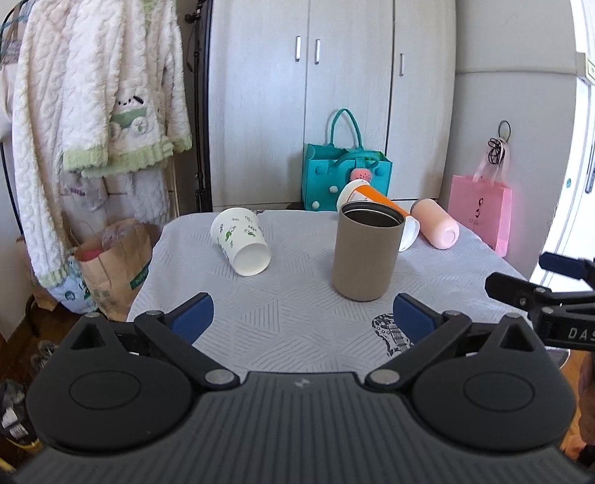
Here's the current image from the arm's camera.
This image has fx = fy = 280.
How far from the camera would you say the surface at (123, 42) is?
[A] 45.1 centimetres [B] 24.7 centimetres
A
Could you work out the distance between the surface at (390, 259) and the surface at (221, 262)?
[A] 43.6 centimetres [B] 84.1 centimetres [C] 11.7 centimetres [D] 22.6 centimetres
D
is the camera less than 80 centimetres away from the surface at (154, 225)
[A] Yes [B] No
B
